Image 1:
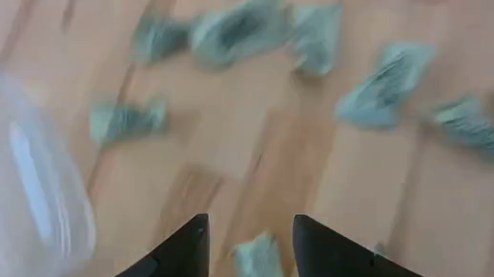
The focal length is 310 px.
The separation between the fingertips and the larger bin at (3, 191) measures 20 cm.
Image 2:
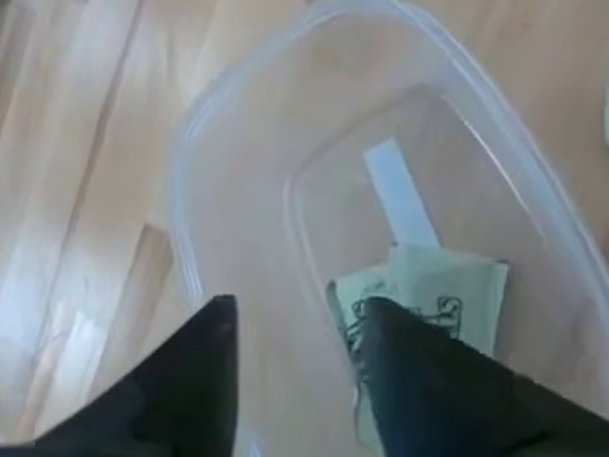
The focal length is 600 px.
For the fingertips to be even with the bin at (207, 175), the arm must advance 13 cm.
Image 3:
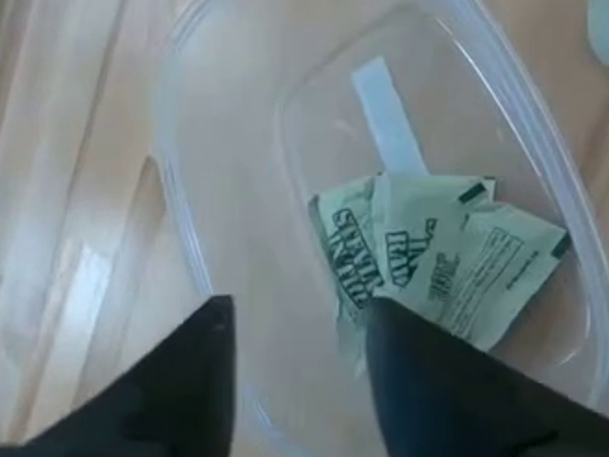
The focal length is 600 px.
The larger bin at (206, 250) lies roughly 13 cm from the fingertips.
